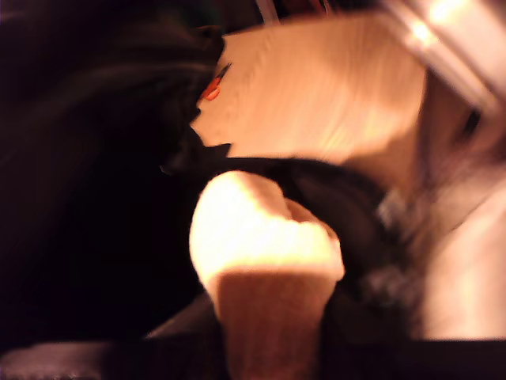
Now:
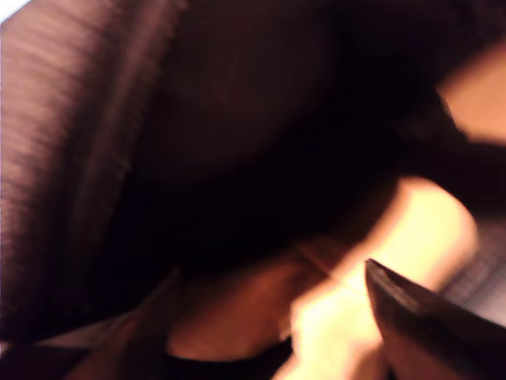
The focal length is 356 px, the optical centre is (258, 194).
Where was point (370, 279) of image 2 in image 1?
on the gripper
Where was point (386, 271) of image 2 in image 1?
on the gripper
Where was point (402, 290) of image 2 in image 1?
on the gripper
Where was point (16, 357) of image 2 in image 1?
on the gripper
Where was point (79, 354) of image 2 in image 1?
on the gripper
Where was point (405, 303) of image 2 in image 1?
on the gripper
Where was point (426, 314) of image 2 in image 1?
on the gripper
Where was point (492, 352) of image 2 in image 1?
on the gripper
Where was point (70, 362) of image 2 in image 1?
on the gripper
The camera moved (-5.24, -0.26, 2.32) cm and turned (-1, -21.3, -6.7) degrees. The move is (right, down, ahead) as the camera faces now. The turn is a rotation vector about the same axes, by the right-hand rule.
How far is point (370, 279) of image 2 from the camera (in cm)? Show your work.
Match in image 1: it moves with the camera, so can't triangulate
Estimated depth ≈ 12.4 cm
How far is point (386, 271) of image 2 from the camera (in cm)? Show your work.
Match in image 1: it moves with the camera, so can't triangulate
Estimated depth ≈ 11.8 cm
